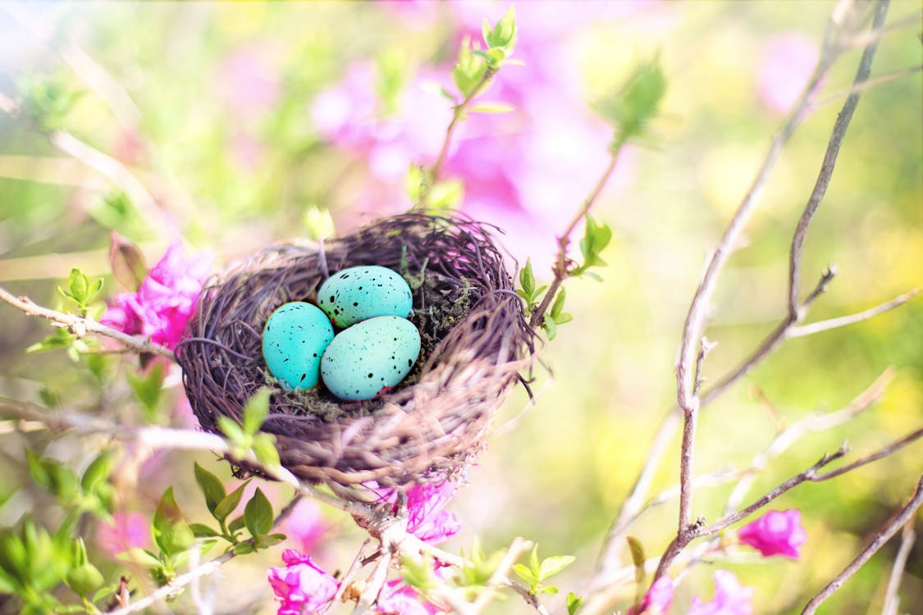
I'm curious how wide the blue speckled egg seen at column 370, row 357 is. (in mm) 20
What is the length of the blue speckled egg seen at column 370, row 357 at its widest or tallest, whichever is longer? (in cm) 3.1
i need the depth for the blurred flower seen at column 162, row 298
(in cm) 19.9
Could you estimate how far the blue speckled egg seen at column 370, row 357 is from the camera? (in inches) 9.0
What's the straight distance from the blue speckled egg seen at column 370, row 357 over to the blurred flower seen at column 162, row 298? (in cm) 5.9
